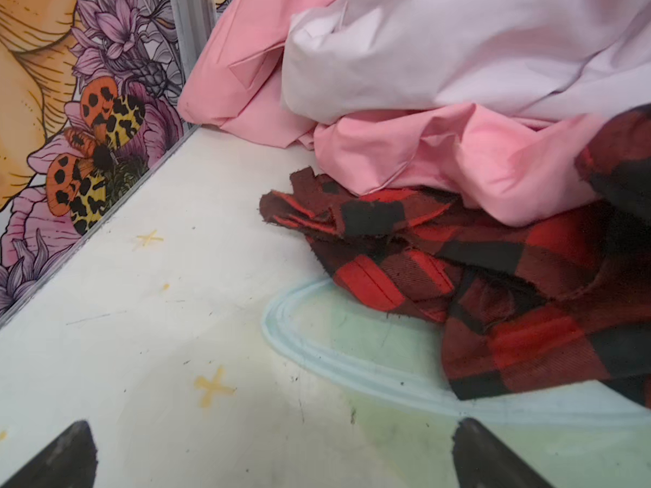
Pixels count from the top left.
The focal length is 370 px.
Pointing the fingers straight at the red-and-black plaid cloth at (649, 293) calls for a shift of 0.154 meters to the right and 0.001 meters up.
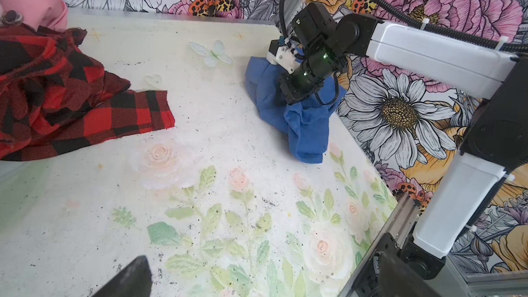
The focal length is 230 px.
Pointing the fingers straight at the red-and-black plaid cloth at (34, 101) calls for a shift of 0.259 meters to the left and 0.005 meters up.
